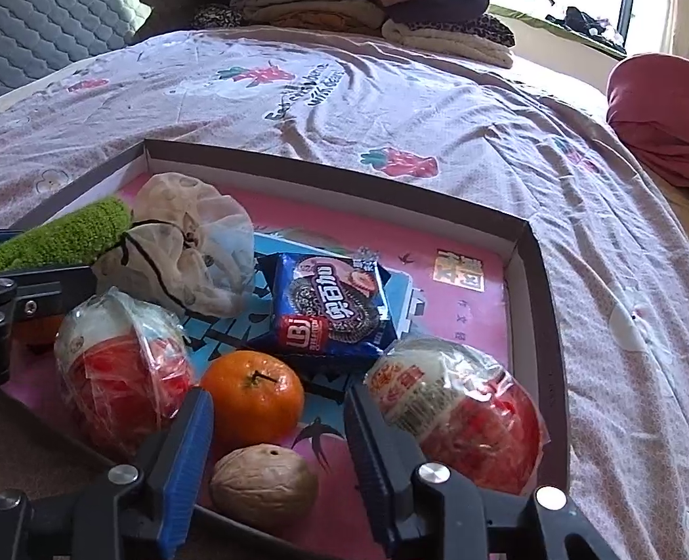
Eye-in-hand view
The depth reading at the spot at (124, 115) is 39cm.
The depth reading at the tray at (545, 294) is 20cm.
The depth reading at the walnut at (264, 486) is 10cm.
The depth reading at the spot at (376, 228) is 27cm.
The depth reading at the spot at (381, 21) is 101cm.
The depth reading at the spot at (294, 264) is 19cm.
